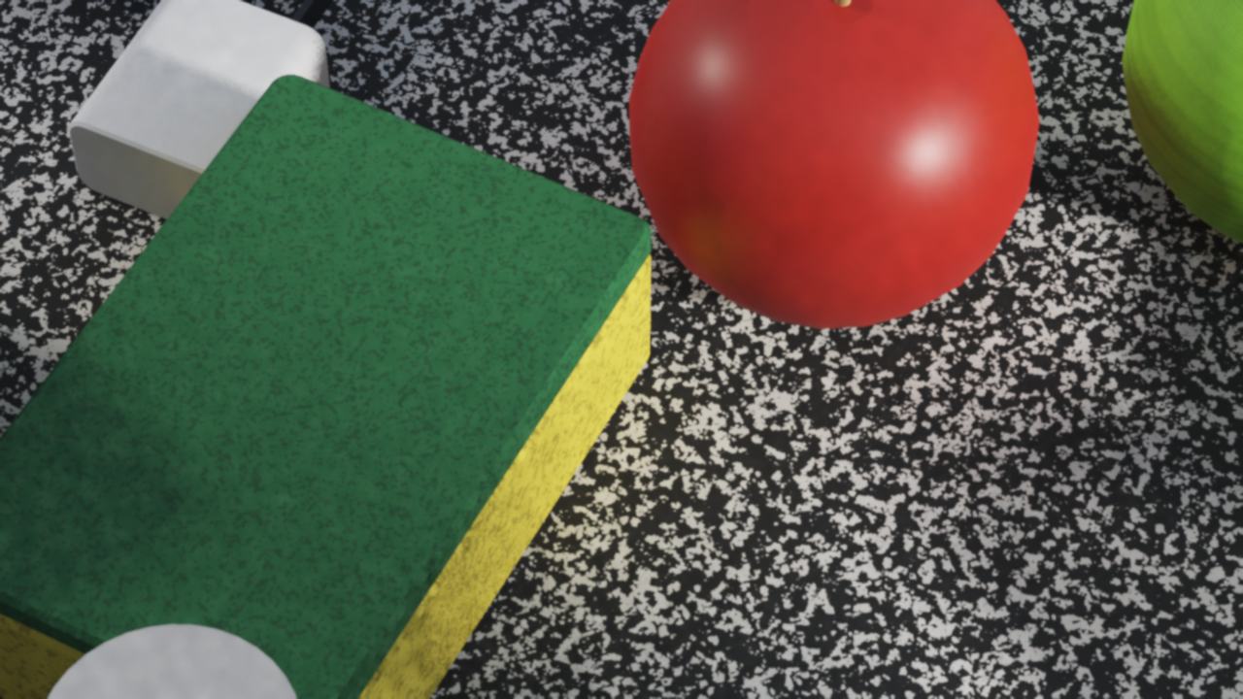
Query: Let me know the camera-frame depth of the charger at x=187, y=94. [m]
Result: approximately 0.579 m
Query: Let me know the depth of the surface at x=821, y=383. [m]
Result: approximately 0.567 m
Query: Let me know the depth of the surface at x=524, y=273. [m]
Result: approximately 0.537 m
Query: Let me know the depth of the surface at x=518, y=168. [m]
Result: approximately 0.549 m
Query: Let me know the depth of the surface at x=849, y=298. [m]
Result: approximately 0.543 m
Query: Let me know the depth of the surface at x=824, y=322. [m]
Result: approximately 0.551 m
